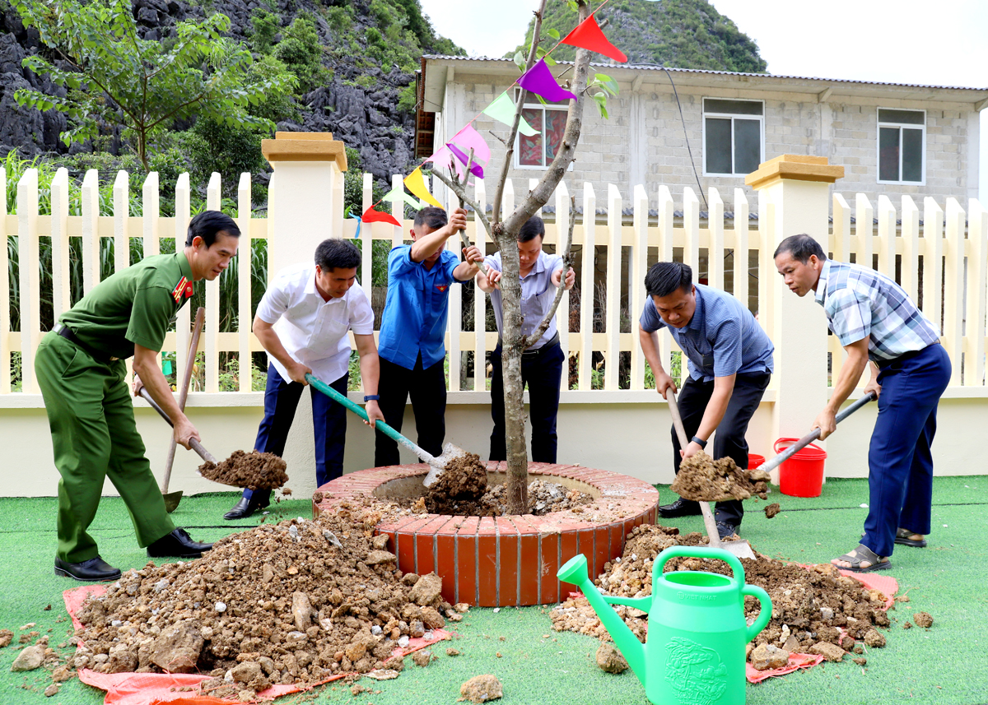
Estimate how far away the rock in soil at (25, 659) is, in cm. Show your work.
Opposite edges: (14, 659), (44, 659)
True size ≈ 8.6 cm
Size in the image = 44 - 14 = 30 px
Focal length ≈ 660 px
Depth = focal length · true size / size in the image = 660 · 8.6 / 30 = 189.2 cm
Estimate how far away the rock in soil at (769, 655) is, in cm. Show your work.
Opposite edges: (750, 656), (789, 656)
True size ≈ 11.4 cm
Size in the image = 789 - 750 = 39 px
Depth = focal length · true size / size in the image = 660 · 11.4 / 39 = 192.9 cm
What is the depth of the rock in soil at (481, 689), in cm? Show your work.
Opposite edges: (460, 696), (502, 684)
True size ≈ 11.5 cm
Size in the image = √((502 - 460)² + (696 - 684)²) = 44 px
Depth = focal length · true size / size in the image = 660 · 11.5 / 44 = 172.5 cm
